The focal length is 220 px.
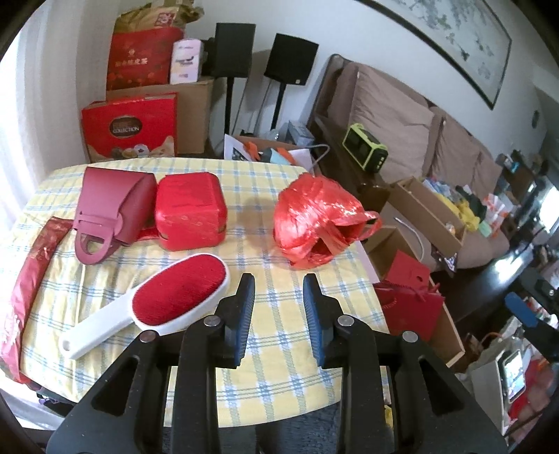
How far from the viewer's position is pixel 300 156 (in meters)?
0.814

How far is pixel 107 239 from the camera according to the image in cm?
18.4

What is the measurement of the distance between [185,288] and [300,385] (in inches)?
5.51

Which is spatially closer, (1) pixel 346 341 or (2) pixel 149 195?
(1) pixel 346 341

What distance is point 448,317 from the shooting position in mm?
332

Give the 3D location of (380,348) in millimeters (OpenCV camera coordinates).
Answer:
(39, 45, 65)

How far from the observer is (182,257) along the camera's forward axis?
0.753 feet

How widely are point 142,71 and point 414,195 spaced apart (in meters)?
1.216

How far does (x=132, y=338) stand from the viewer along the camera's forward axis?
15.0 cm

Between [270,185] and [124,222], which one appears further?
[270,185]

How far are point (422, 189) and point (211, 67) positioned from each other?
105.1 cm

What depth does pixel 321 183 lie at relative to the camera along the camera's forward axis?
0.744ft

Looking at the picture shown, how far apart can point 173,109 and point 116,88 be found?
25.8 cm

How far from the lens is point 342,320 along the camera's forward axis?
7.7 cm

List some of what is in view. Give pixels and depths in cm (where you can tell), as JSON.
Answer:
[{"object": "red packet", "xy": [27, 279]}, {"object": "dark red handbag", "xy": [108, 213], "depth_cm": 19.0}, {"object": "red square box", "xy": [190, 215], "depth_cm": 20.1}, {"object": "white handle", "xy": [104, 323], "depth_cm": 13.4}, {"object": "yellow checked table", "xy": [279, 349], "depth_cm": 18.4}]

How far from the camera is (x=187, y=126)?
0.646 metres

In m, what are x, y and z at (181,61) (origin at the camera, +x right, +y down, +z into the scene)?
(-0.315, -0.543, 0.503)

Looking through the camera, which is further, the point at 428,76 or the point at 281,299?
the point at 428,76
